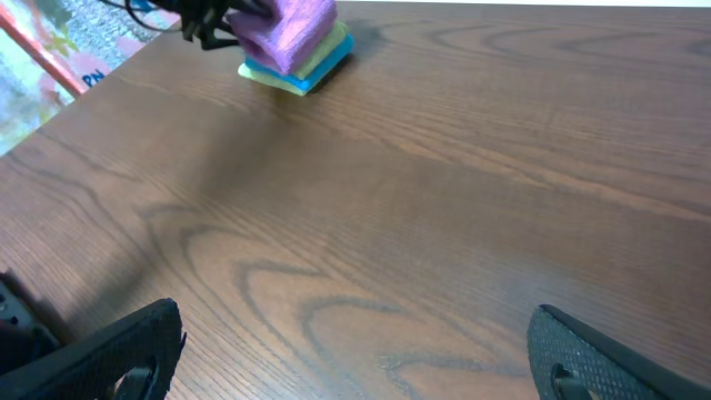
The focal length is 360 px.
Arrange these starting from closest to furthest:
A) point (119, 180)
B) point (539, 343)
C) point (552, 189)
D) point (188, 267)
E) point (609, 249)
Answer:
point (539, 343) → point (609, 249) → point (552, 189) → point (188, 267) → point (119, 180)

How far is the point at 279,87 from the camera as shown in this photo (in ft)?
1.972

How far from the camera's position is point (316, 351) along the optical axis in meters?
0.329

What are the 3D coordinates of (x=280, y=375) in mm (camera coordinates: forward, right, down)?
(325, -65, 160)

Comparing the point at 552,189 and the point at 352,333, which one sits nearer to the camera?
the point at 352,333

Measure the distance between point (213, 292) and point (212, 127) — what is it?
0.304 meters

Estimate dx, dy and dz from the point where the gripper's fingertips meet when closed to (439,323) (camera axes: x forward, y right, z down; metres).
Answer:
(0.220, 0.077, 0.075)

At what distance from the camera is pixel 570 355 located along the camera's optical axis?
0.253ft

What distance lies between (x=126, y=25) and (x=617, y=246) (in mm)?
1278

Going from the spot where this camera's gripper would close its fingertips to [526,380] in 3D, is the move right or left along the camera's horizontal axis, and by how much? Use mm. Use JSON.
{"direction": "right", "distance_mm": 133}

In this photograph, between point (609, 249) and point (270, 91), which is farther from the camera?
point (270, 91)

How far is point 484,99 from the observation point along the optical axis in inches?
18.30

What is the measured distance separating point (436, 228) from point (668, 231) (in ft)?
0.651

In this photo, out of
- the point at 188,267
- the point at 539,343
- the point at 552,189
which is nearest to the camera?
the point at 539,343

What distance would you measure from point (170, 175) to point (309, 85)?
251 mm

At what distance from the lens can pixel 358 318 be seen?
0.338 metres

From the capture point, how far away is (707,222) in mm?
307

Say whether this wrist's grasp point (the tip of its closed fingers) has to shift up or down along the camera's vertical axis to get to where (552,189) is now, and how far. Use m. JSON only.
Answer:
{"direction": "up", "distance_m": 0.044}

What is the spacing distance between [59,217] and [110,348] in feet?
2.091

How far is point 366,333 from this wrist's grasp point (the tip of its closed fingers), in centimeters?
24.8

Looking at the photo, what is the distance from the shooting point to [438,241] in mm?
362

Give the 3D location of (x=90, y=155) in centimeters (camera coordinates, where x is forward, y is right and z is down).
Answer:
(64.4, -47.3, -7.9)

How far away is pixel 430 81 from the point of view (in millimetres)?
513

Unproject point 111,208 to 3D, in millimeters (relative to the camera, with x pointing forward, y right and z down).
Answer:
(535, -360, 15)

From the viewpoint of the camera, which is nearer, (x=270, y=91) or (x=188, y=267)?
(x=188, y=267)

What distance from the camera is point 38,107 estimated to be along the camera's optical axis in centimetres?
99.8

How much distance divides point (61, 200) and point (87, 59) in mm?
663
